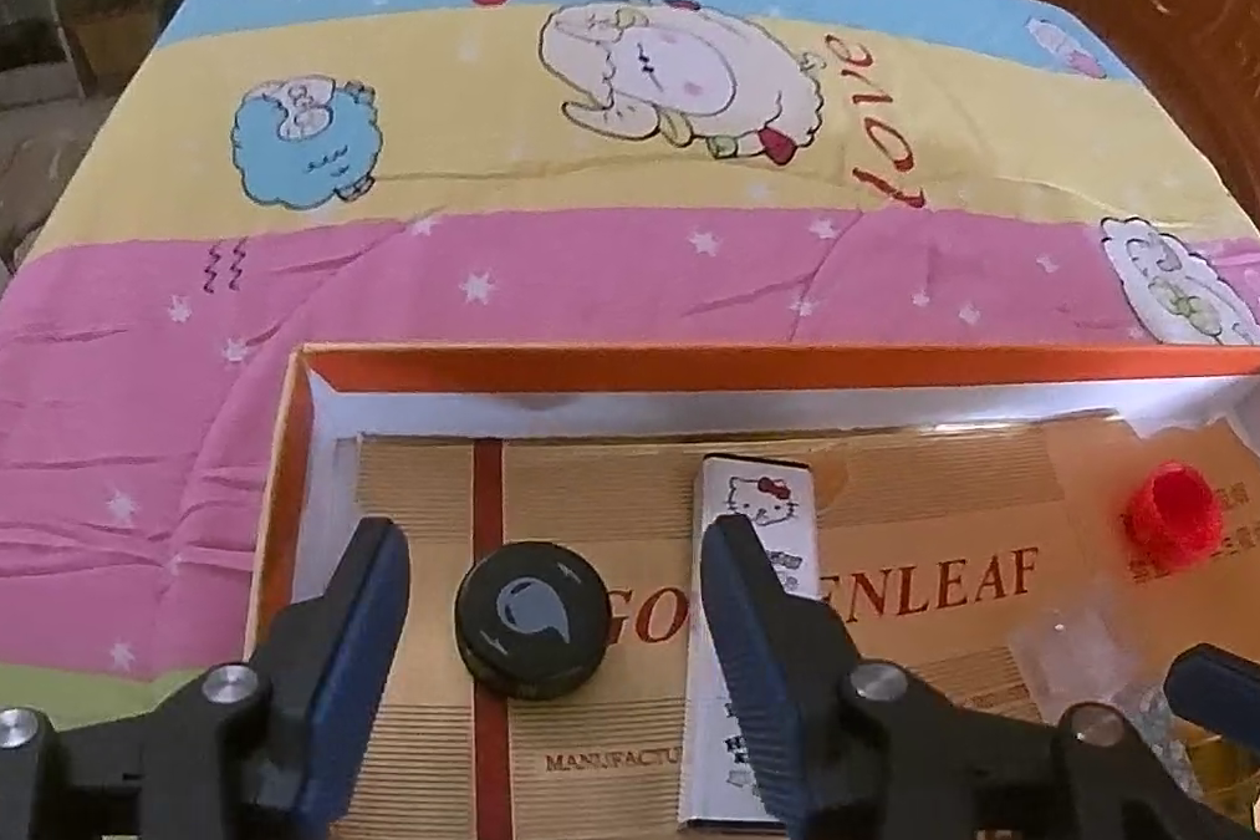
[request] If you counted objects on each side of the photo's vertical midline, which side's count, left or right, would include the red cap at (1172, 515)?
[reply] right
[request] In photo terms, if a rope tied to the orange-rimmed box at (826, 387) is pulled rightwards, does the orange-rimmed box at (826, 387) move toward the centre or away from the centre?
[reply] away from the centre
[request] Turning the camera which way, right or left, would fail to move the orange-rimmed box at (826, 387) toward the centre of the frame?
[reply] left
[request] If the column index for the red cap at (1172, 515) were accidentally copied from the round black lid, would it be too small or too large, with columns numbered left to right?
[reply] too small
